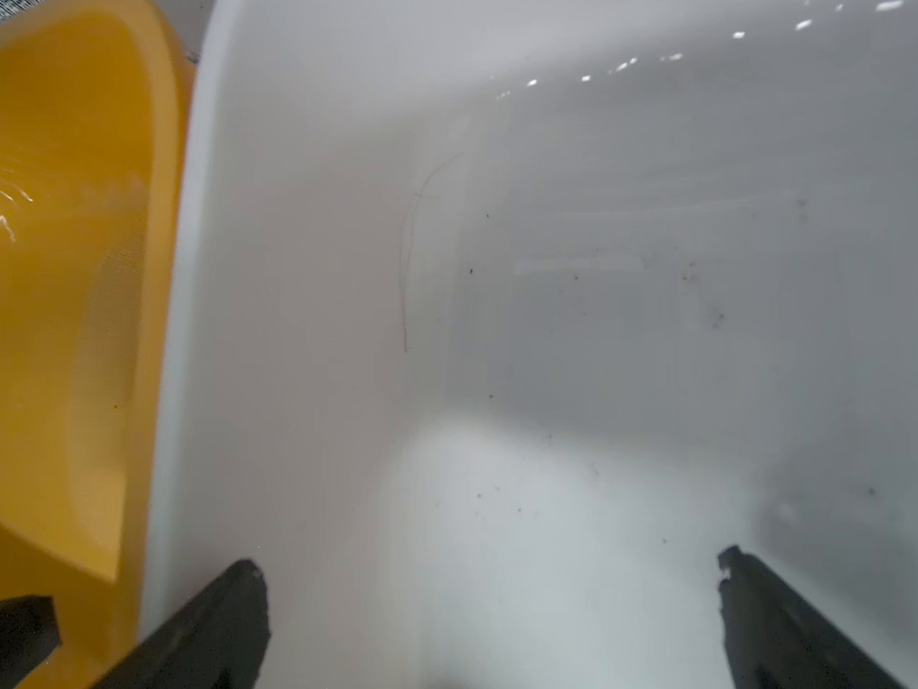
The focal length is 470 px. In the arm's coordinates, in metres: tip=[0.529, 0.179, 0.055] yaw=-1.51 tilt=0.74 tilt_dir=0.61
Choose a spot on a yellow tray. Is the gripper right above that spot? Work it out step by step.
Yellow tray: pixel (8, 166)
Where the gripper would land: (559, 538)
Offset right in the image ≈ -0.258 m
Offset up in the image ≈ 0.137 m
Image right, in the arm's axes = (cos(yaw), sin(yaw)) = (cos(-1.51), sin(-1.51)) = (0.061, -0.998)
Image up, in the arm's axes = (-sin(yaw), cos(yaw)) = (0.998, 0.061)
Move = offset right * image right + offset up * image up = -0.258 * (0.061, -0.998) + 0.137 * (0.998, 0.061) = (0.121, 0.266) m
New position = tip + move = (0.529, 0.179) + (0.121, 0.266) = (0.650, 0.445) m
Length of the move = sqrt(0.121^2 + 0.266^2) = 0.292 m
Lined up (within 0.02 m)? 0.292 >= 0.02, so no
